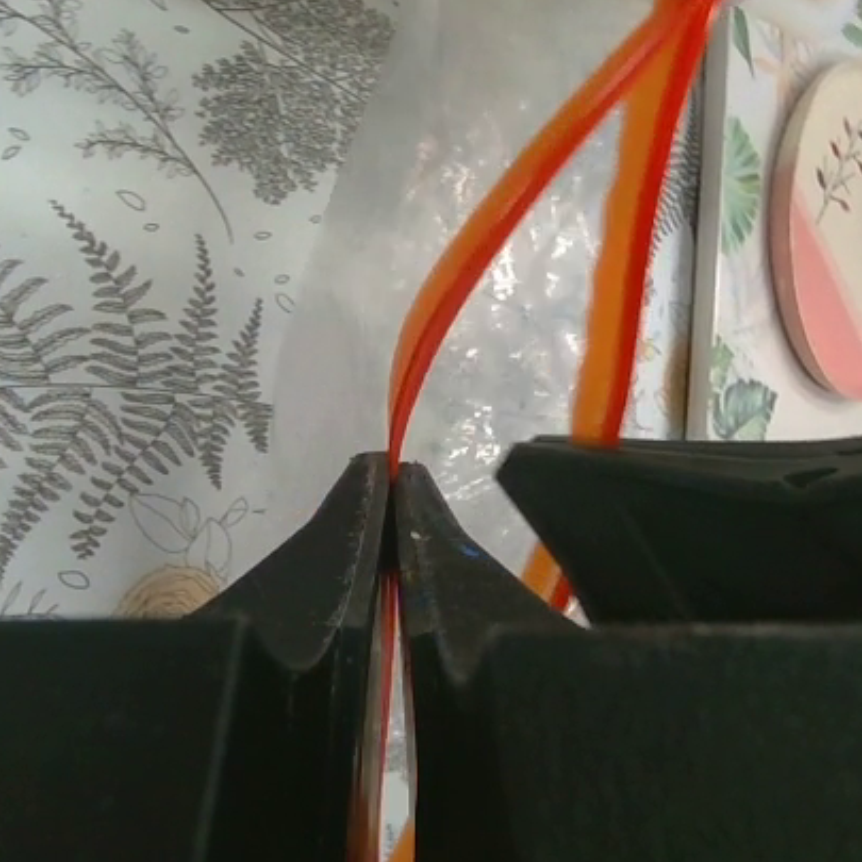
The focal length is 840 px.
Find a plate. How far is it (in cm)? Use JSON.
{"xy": [852, 224], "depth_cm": 51.0}
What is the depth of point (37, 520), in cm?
22.8
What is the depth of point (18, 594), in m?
0.226
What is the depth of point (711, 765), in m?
0.030
